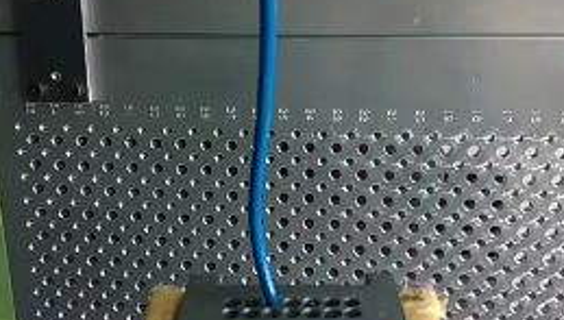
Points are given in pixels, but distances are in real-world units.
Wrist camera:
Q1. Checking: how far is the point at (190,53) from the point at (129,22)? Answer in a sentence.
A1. It's about 2.0 in.

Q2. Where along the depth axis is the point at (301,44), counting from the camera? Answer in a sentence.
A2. The camera is 19.0 in from the point at (301,44).

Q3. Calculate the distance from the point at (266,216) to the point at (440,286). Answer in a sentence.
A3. I get 5.8 in.

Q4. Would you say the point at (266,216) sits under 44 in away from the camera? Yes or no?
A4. Yes

